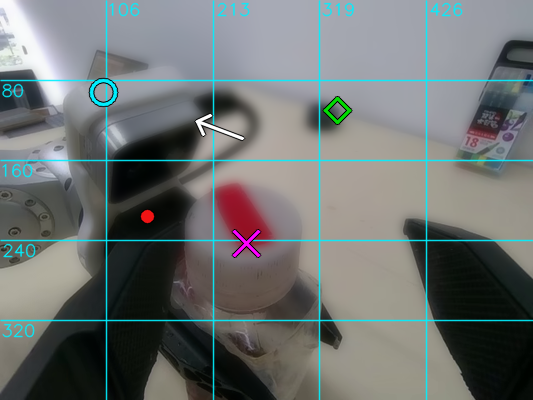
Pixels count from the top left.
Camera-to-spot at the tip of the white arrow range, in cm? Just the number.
12.8
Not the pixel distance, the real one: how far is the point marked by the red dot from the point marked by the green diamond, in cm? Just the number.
59.2
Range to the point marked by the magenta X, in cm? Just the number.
10.3
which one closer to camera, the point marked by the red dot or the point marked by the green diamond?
point marked by the red dot
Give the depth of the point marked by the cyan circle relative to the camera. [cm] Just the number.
11.6
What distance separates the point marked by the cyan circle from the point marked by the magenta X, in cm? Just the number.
7.4
